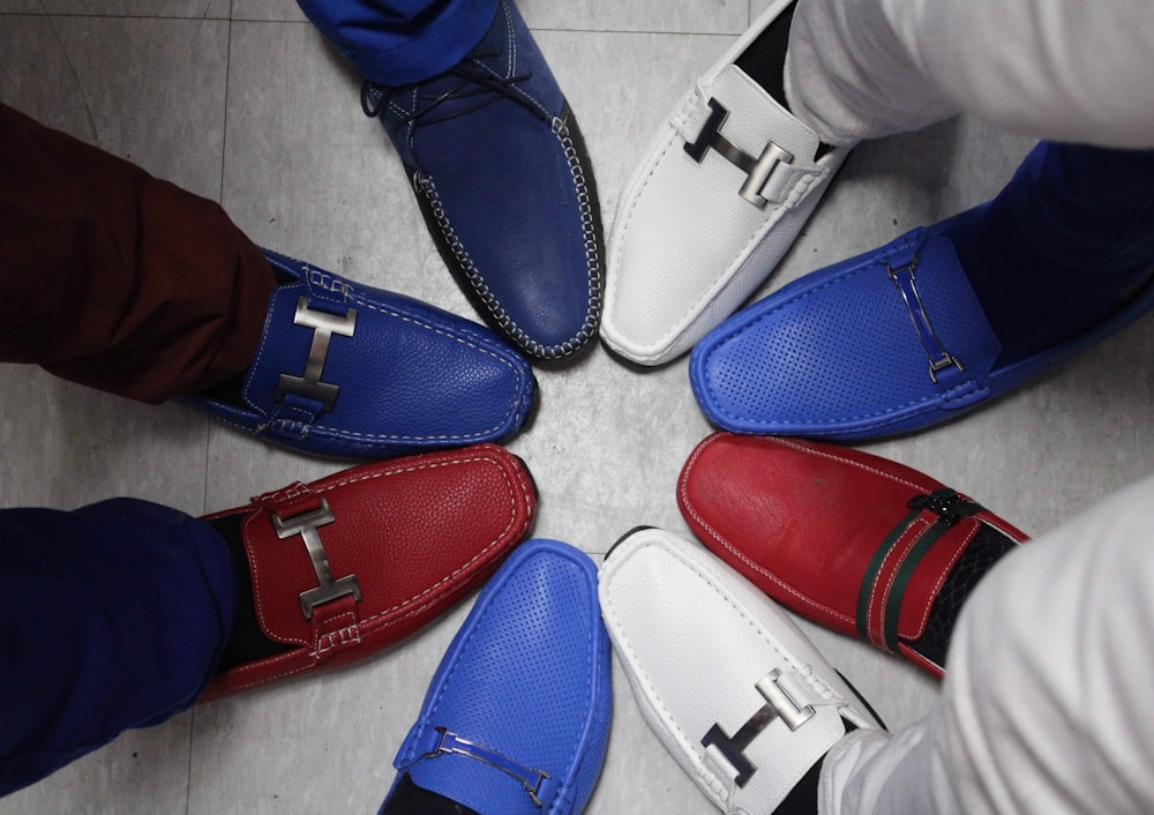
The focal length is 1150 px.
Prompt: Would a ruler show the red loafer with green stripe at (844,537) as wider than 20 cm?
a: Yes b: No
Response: b

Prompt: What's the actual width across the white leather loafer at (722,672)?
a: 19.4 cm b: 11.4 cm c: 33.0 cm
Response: b

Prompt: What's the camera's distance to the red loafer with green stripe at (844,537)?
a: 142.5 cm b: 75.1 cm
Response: b

